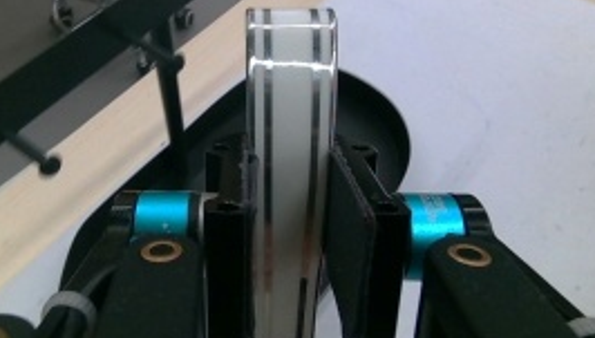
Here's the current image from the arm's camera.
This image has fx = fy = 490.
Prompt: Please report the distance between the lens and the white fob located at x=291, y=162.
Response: Approximately 9.3 centimetres

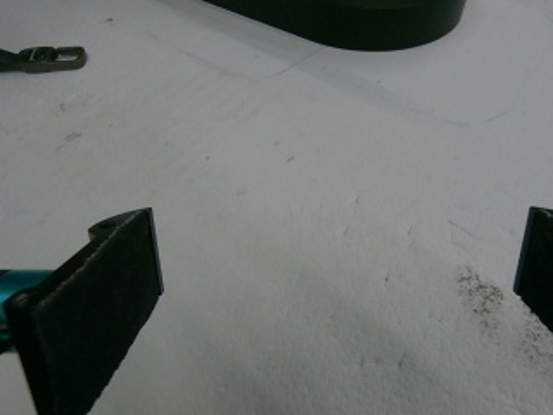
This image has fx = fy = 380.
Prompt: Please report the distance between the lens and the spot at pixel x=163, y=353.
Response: Approximately 14.0 centimetres

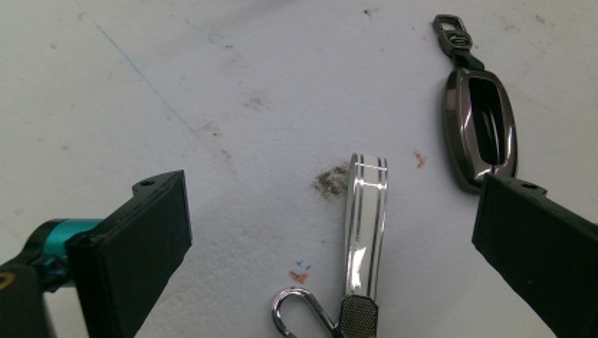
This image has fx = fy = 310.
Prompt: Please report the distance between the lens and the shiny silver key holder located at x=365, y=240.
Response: Approximately 14.4 centimetres

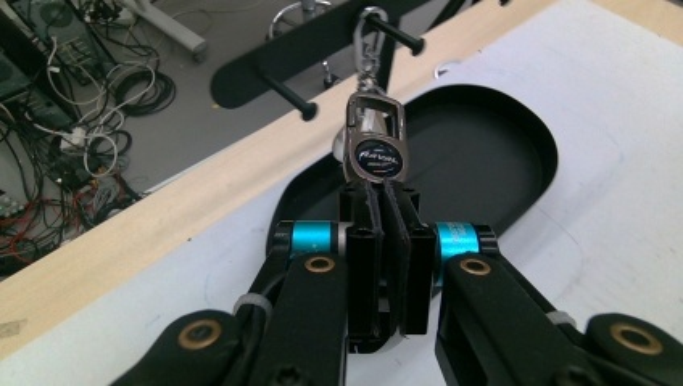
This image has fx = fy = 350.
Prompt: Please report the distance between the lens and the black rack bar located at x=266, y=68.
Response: Approximately 16.8 centimetres

